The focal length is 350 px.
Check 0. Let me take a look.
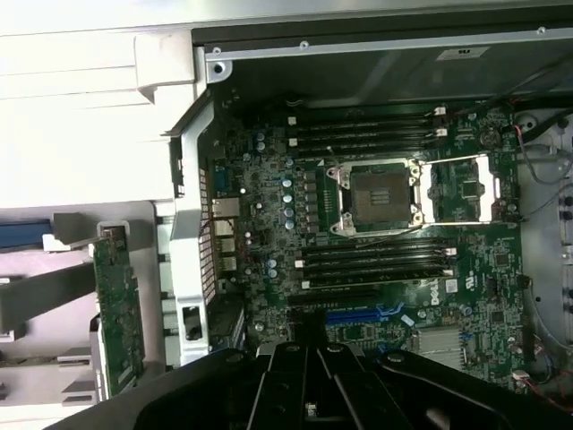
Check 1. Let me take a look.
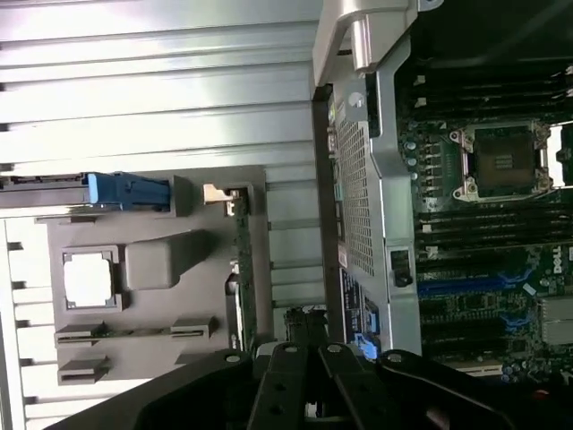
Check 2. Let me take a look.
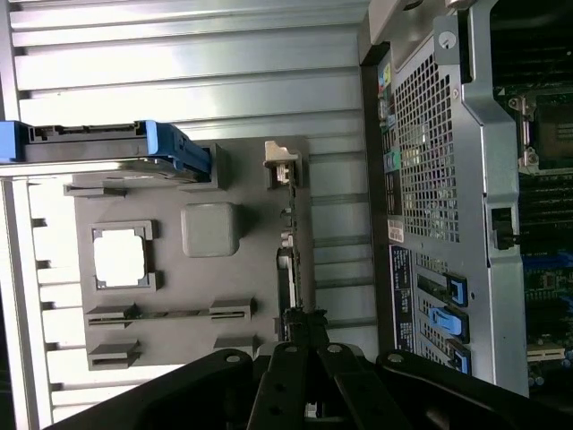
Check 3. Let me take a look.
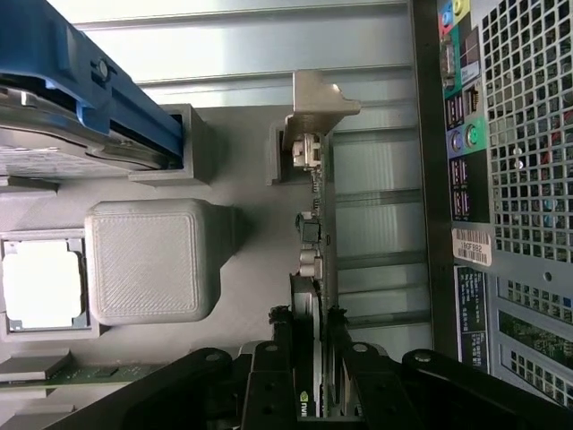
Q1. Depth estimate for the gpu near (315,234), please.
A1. 14.9 cm

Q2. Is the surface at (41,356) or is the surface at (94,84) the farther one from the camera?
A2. the surface at (41,356)

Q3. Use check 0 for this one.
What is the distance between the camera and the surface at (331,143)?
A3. 34.9 cm

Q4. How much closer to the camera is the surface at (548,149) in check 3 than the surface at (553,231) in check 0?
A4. 23.9 cm

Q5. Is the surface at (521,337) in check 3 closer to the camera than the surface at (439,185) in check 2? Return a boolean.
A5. true

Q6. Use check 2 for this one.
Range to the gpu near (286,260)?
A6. 25.6 cm

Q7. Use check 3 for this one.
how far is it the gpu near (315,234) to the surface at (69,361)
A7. 18.4 cm

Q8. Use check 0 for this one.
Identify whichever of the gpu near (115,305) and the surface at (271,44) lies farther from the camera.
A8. the gpu near (115,305)

